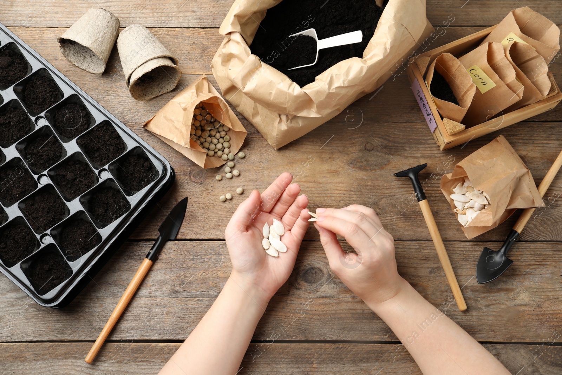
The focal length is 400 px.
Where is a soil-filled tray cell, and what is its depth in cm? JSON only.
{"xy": [46, 269], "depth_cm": 53.0}
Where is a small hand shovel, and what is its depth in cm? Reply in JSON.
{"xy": [330, 41], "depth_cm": 54.7}
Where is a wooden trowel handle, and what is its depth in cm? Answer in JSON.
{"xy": [443, 254], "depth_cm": 55.8}
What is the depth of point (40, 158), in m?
0.550
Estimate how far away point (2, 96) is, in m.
0.556
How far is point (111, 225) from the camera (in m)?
0.530
